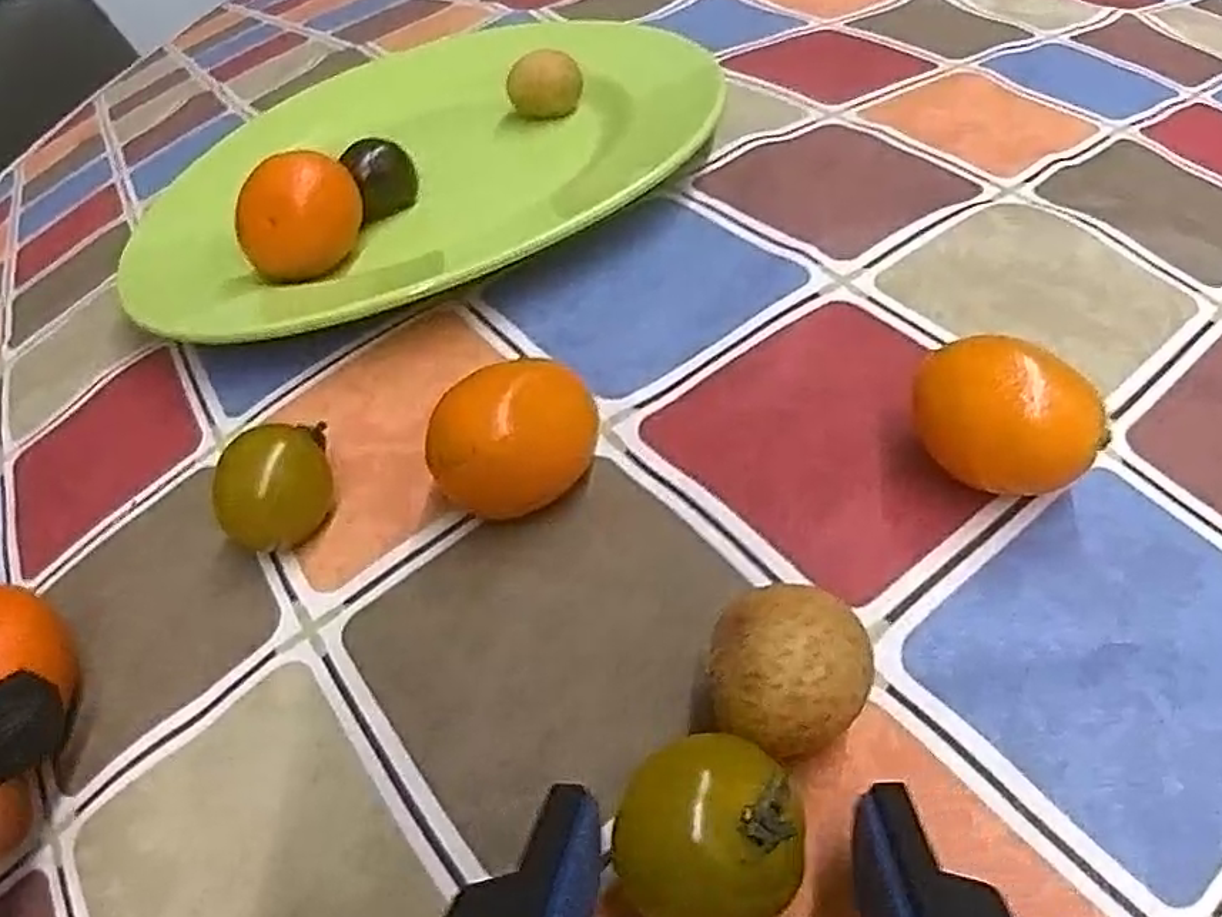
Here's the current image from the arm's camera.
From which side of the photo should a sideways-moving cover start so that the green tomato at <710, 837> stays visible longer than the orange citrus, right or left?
Left.

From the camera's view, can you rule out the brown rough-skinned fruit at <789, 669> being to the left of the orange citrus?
Yes.

